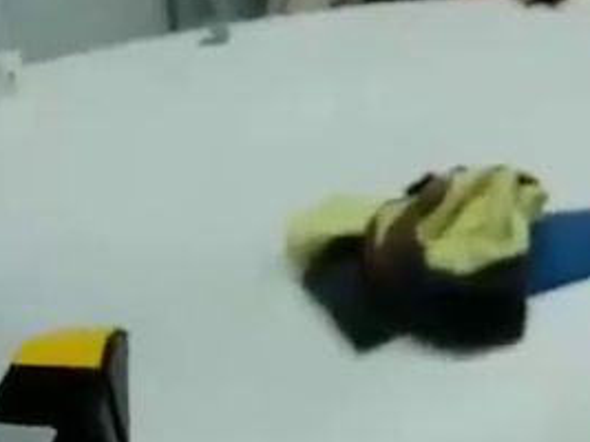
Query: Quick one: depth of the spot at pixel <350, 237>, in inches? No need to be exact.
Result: ~15 in
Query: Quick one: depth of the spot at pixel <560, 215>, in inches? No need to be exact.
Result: ~16 in
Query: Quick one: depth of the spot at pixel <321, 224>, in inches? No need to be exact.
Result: ~15 in
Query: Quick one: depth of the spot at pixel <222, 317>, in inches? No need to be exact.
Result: ~14 in
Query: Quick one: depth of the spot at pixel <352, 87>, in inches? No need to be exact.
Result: ~27 in
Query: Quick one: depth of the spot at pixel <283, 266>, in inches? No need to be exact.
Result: ~15 in
